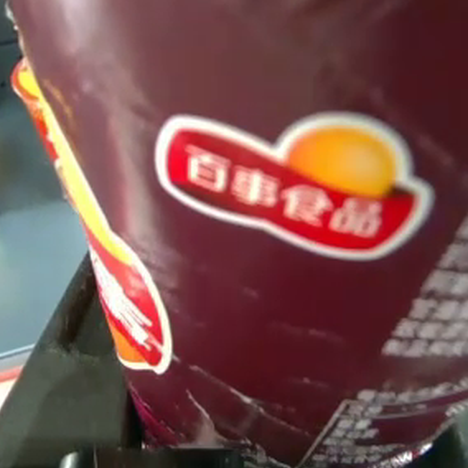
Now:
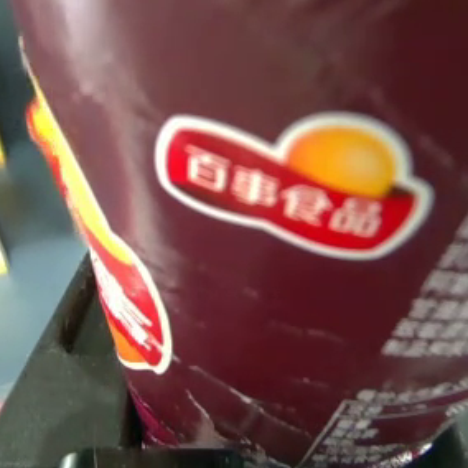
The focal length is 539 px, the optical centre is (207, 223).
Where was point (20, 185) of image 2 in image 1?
[6, 146]
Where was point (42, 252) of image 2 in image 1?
[29, 218]
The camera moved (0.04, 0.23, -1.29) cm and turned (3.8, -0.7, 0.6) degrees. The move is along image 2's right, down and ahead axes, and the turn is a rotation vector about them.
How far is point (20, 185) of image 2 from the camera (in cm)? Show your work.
In image 1: (6, 146)
Lens distortion: small
With the camera's turn undone = (6, 146) rotated by (-3.8, 0.7, -0.6) degrees = (14, 184)
Shift in x = 14 - 20 = -6 px, too small to triangulate
Depth ≈ 47.0 cm
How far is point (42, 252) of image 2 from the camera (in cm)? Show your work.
In image 1: (29, 218)
Lens distortion: small
With the camera's turn undone = (29, 218) rotated by (-3.8, 0.7, -0.6) degrees = (36, 256)
Shift in x = 36 - 42 = -6 px, too small to triangulate
Depth ≈ 40.7 cm
